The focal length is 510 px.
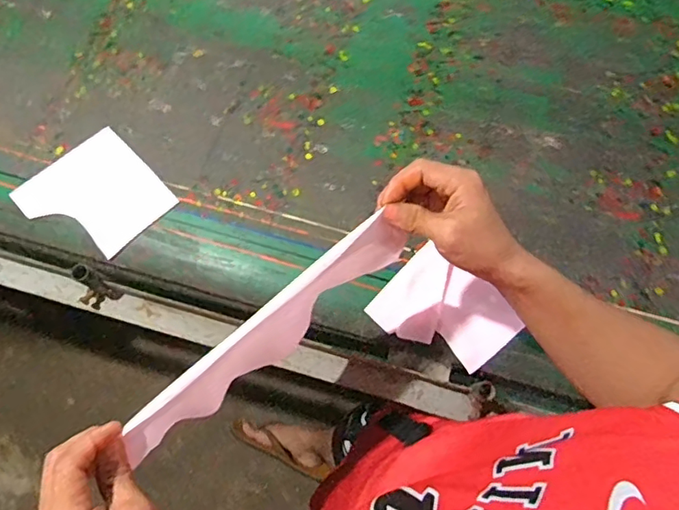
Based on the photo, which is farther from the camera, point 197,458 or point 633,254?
point 197,458

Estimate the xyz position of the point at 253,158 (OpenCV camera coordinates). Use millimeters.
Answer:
(-118, -132, 707)

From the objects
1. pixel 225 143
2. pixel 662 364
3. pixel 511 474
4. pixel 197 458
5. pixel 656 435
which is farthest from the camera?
pixel 197 458

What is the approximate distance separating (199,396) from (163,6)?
62.6cm

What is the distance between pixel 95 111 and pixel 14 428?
119.5cm

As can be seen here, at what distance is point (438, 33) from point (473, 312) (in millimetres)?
431

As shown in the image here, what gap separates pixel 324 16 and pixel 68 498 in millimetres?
705

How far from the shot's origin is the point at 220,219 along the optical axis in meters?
0.667

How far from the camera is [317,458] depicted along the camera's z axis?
1.336 meters

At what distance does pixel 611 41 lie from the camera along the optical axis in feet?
2.481

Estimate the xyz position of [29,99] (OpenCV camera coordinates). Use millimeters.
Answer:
(-431, -217, 728)

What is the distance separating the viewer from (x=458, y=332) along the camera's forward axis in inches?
24.16

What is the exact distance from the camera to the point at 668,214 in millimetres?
662

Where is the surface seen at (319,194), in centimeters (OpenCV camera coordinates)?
(-2.6, -8.0, 67.9)

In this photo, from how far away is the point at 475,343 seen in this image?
612 mm

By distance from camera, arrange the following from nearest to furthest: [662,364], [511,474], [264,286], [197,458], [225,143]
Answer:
[511,474] < [662,364] < [264,286] < [225,143] < [197,458]

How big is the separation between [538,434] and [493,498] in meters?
0.060

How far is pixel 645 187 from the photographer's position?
0.673 metres

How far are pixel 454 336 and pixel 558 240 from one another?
0.187m

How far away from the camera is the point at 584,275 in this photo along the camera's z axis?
25.19 inches

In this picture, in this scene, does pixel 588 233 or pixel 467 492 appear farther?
pixel 588 233

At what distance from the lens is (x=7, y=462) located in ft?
4.840
